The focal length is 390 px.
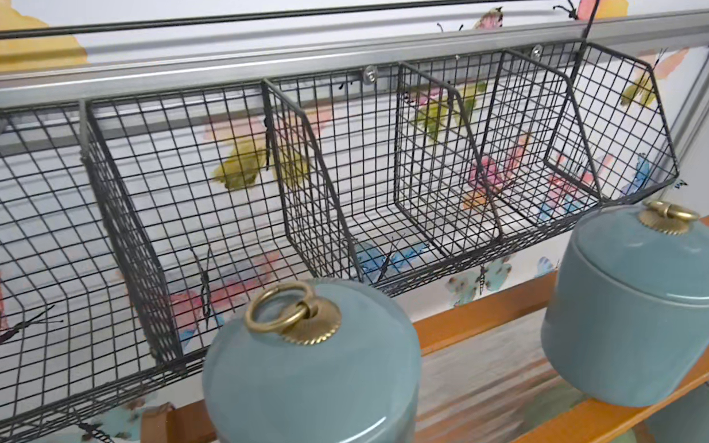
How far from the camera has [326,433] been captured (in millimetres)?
107

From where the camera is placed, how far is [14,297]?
290 mm

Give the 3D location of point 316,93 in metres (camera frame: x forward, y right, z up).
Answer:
(0.327, -0.029, 0.093)

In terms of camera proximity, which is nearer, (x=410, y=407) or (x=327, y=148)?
(x=410, y=407)

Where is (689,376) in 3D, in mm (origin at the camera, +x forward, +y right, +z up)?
(206, 199, -85)

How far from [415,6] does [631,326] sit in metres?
0.279

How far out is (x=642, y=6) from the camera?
47.8cm

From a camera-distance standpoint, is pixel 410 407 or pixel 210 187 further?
pixel 210 187

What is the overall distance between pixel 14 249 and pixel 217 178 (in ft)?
0.452

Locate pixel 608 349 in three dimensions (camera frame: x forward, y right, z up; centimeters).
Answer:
(17.6, 12.6, -5.9)

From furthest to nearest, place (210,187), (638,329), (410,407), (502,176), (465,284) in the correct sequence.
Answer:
(465,284), (502,176), (210,187), (638,329), (410,407)

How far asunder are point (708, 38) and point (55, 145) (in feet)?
2.397

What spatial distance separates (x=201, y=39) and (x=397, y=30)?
15.9 cm

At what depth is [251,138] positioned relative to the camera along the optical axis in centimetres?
32.2

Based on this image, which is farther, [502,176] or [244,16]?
[502,176]

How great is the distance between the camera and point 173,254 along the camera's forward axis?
1.105ft

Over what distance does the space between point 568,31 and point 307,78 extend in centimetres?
27.9

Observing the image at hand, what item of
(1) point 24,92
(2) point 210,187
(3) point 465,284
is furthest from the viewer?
(3) point 465,284

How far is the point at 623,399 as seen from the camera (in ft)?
0.600

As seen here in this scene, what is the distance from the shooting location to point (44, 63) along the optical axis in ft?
0.846

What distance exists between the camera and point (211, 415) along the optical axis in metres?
0.113

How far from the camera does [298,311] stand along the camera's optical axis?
0.127 meters

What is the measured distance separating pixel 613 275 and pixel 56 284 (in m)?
0.364
